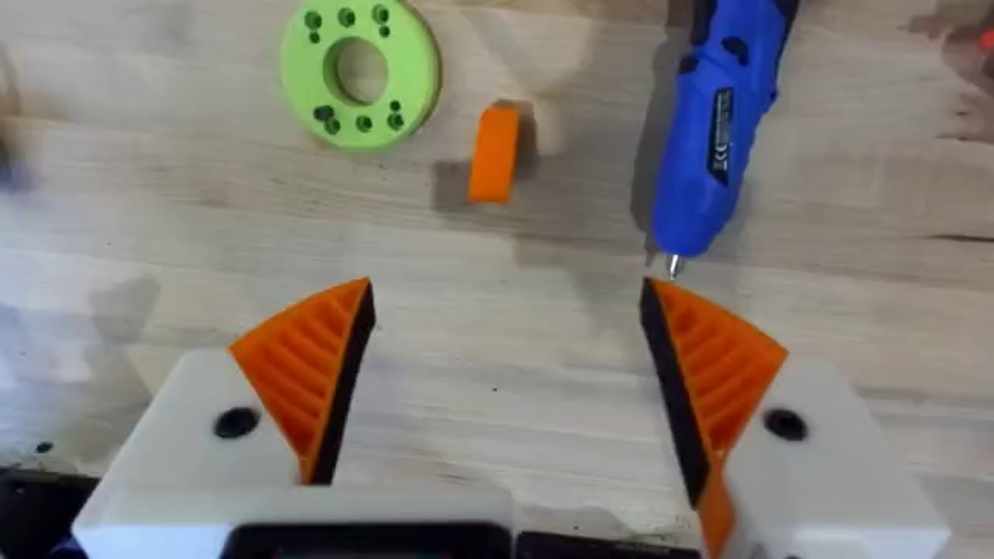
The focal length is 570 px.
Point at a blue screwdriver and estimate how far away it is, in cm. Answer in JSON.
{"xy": [726, 79], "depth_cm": 29.2}
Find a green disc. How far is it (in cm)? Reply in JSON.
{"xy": [357, 124], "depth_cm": 33.4}
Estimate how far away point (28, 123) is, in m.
0.361
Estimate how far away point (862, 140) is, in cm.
33.8
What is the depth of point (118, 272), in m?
0.396
